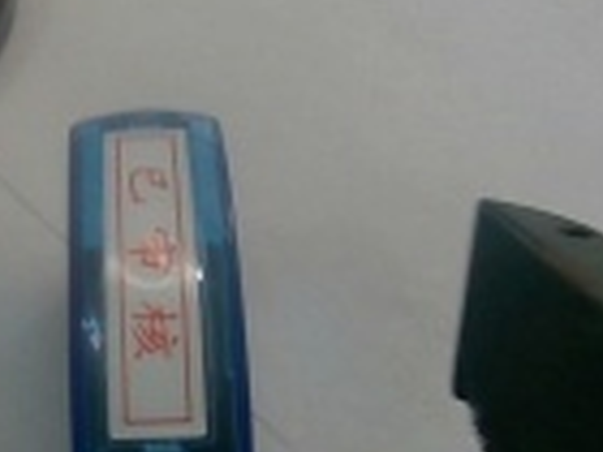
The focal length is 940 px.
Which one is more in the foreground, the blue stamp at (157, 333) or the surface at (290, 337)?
blue stamp at (157, 333)
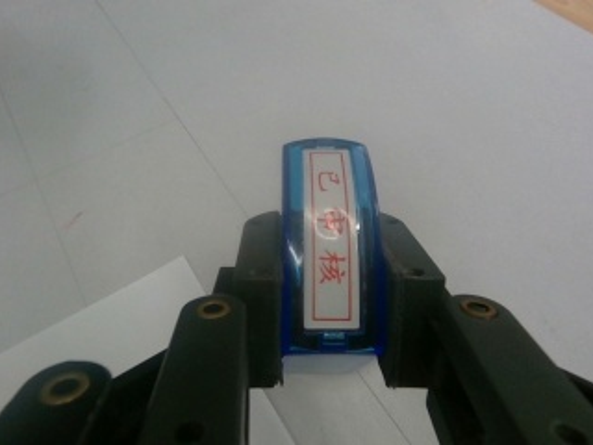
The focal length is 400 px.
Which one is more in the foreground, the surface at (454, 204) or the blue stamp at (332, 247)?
blue stamp at (332, 247)
